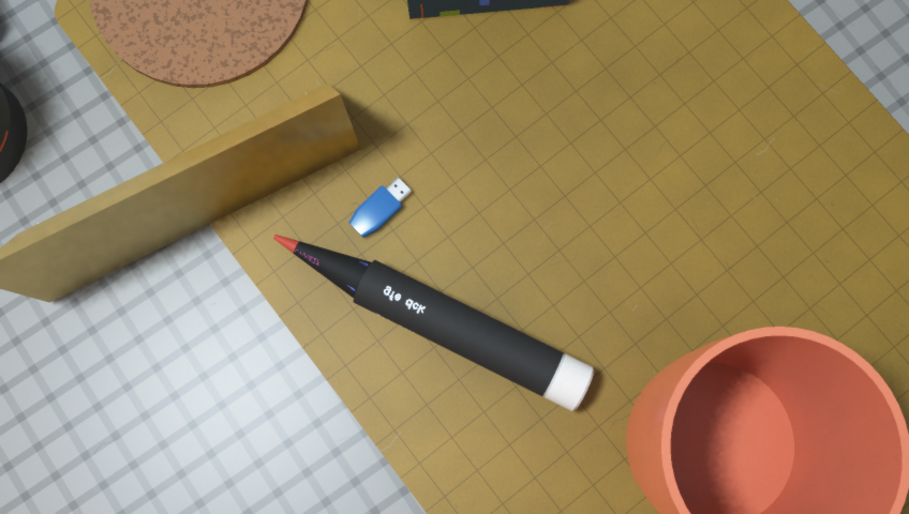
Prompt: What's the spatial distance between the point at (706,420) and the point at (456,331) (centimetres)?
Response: 10 cm

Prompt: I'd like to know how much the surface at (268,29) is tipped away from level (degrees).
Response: 0°

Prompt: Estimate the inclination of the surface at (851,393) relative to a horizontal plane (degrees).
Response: 89°

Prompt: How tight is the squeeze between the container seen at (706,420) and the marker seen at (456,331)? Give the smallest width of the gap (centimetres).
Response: 2 cm

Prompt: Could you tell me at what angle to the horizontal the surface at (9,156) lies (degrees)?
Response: 90°

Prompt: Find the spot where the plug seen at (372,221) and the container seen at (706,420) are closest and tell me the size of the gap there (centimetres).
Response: 12 cm

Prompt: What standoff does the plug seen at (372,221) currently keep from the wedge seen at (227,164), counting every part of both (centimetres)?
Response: 2 cm

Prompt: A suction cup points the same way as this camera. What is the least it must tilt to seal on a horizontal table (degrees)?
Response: 10°

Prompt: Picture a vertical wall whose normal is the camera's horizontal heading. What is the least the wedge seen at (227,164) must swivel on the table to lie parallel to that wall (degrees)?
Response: 27°

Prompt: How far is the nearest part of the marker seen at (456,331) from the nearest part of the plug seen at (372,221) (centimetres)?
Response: 1 cm

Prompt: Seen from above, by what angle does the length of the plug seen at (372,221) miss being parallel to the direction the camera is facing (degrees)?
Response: 48°

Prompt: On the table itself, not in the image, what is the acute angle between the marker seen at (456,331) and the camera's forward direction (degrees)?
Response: 62°

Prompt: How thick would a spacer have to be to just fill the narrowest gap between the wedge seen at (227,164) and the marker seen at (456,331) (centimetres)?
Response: 2 cm

